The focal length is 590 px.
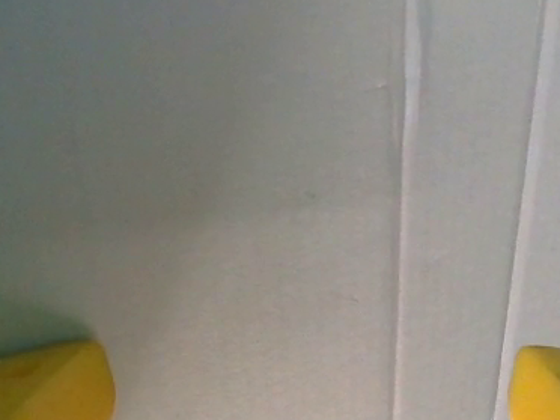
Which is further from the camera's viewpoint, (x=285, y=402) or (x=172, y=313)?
(x=285, y=402)

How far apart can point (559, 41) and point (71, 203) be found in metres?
0.104

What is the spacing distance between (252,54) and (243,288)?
0.134ft

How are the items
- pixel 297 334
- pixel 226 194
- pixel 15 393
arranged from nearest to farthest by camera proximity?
pixel 15 393 → pixel 226 194 → pixel 297 334

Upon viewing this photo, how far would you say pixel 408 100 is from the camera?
107 mm

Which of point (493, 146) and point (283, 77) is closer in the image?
point (283, 77)

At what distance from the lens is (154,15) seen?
0.256 ft

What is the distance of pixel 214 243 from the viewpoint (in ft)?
0.320

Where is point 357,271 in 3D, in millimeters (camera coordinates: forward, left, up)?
(118, -15, -12)

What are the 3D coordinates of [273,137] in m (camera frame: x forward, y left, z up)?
(0.095, 0.001, 0.012)

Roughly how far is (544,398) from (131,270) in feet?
0.205

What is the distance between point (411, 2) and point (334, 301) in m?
0.059

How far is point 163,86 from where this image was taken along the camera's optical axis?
8.3 cm

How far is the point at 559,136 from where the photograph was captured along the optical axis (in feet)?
0.442

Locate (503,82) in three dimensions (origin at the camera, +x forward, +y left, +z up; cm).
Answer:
(11.8, -4.6, 2.6)

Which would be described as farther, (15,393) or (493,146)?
(493,146)

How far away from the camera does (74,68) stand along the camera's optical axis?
7.6 centimetres

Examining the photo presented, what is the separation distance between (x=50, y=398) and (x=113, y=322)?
1.7cm

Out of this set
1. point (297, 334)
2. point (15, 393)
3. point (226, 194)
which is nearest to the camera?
point (15, 393)

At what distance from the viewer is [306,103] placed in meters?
0.096

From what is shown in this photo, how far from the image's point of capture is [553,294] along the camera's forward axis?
16.1 centimetres

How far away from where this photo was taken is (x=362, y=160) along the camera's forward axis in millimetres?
107
